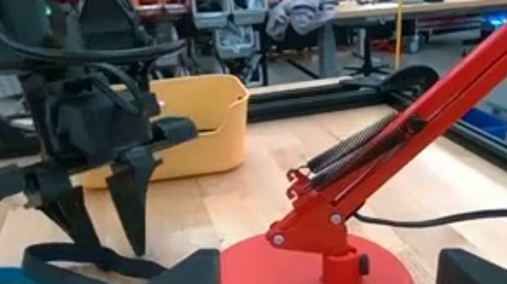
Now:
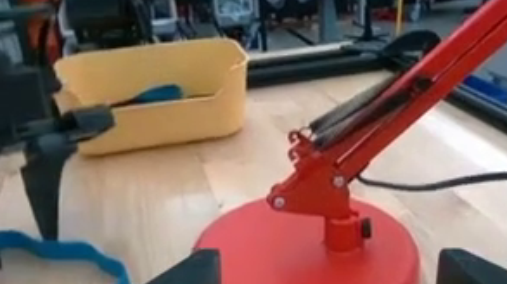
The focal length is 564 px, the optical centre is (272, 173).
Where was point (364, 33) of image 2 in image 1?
[363, 65]
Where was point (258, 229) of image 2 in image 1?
[258, 265]
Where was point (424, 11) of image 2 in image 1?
[423, 42]
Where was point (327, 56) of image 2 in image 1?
[327, 91]
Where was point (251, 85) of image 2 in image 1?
[252, 120]
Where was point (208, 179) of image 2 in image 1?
[209, 213]
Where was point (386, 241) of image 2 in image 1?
[384, 278]
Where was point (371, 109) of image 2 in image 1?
[369, 148]
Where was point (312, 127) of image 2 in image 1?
[310, 165]
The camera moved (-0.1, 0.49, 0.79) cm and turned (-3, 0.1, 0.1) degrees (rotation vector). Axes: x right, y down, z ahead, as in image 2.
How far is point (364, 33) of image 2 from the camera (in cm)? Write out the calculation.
Match in image 1: (363, 65)
Lens distortion: small
Corrected for the turn = (363, 65) rotated by (3, -0.1, -0.1) degrees = (363, 34)
Parallax in x = 363 - 364 = -1 px, too small to triangulate
Estimated depth ≈ 351.5 cm
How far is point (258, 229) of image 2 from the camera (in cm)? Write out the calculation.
Match in image 1: (258, 265)
Lens distortion: small
Corrected for the turn = (258, 265) rotated by (3, -0.1, -0.1) degrees = (257, 235)
Parallax in y = 235 - 229 = 6 px, too small to triangulate
Estimated depth ≈ 38.2 cm
